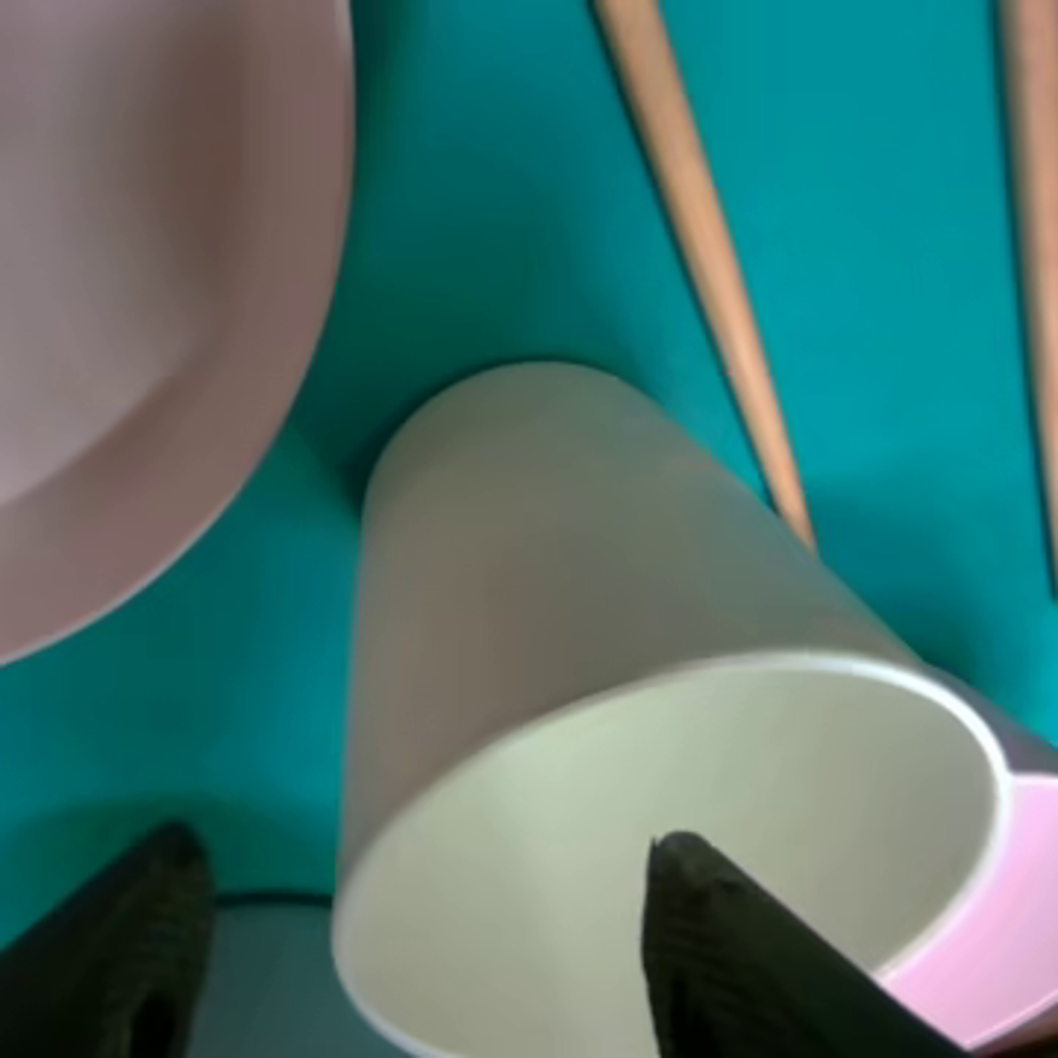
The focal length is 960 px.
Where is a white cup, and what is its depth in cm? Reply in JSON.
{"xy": [627, 680], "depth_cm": 8.3}
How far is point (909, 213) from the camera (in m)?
0.15
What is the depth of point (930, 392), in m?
0.17
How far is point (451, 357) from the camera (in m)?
0.16
